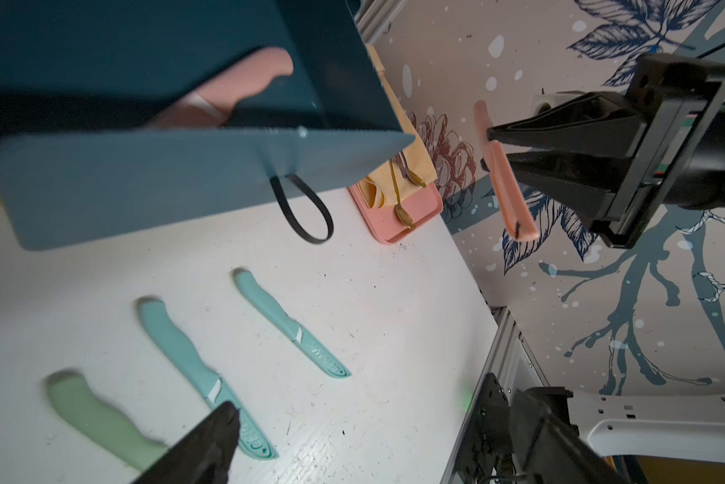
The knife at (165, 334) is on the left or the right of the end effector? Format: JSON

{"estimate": "left"}

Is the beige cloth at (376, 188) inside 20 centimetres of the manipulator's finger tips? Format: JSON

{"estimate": false}

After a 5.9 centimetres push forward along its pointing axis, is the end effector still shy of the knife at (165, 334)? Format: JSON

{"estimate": true}

